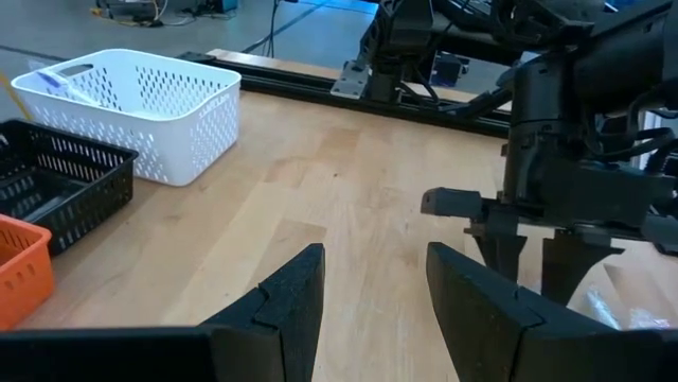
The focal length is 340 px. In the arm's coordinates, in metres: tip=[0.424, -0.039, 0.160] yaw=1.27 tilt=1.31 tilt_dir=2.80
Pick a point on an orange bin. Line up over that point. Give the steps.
Orange bin: pixel (27, 277)
Going straight down, the gripper lands: below the picture
Gap right in the picture ≈ -0.208 m
Gap up in the picture ≈ 0.077 m
Picture right, in the arm's axes = (cos(yaw), sin(yaw)) = (cos(1.27), sin(1.27)) = (0.296, 0.955)
Picture up, in the arm's axes = (-sin(yaw), cos(yaw)) = (-0.955, 0.296)
Move = gap right × picture right + gap up × picture up = -0.208 × (0.296, 0.955) + 0.077 × (-0.955, 0.296) = (-0.135, -0.176) m
Target = tip + move = (0.424, -0.039) + (-0.135, -0.176) = (0.289, -0.215) m
Distance to move = √((-0.135)² + (-0.176)²) = 0.222 m
Already lined up (within 0.02 m)? 0.222 ≥ 0.02, so no
